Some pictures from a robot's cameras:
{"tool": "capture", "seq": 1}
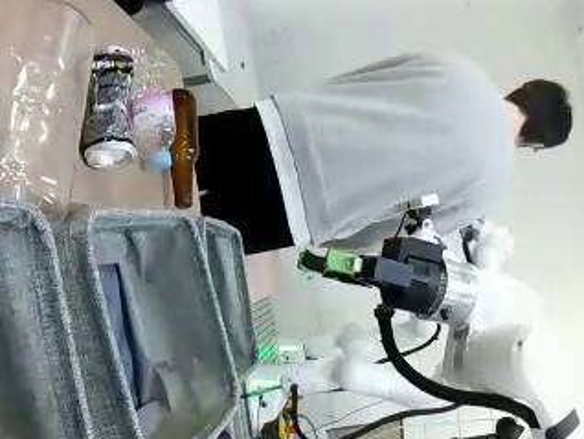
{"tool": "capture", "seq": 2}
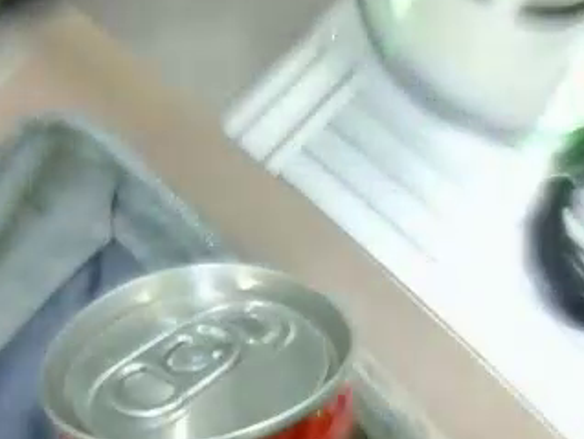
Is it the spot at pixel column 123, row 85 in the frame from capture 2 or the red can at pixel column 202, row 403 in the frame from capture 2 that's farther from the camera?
spot at pixel column 123, row 85 in the frame from capture 2
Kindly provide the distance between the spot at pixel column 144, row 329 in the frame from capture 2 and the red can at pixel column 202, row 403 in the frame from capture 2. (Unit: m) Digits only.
0.02
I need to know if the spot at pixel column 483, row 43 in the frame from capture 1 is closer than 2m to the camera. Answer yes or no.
no
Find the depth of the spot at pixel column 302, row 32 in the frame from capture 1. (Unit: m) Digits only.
3.49
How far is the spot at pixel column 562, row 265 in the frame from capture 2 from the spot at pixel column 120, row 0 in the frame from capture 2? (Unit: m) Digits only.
1.25
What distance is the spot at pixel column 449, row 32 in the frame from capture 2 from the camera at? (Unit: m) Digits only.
0.43
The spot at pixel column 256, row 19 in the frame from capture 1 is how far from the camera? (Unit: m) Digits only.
3.41
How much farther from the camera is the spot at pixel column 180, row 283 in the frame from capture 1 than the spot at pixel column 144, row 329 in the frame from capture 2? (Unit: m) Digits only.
0.62
